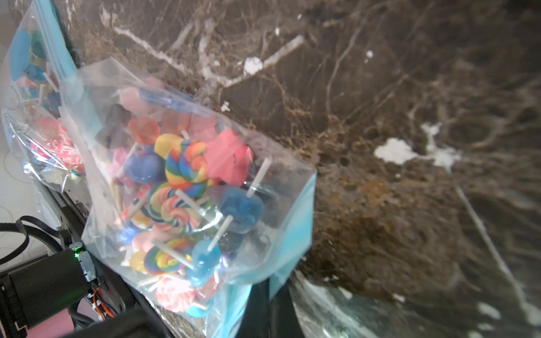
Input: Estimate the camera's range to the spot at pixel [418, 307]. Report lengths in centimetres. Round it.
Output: 7 cm
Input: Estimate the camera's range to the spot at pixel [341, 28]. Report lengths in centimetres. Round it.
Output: 6 cm
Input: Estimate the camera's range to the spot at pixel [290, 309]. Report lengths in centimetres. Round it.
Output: 7 cm
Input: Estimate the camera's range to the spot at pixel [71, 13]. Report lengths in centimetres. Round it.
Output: 16 cm
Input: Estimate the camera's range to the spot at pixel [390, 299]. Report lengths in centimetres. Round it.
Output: 7 cm
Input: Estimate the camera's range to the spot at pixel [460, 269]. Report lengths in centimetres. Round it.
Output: 6 cm
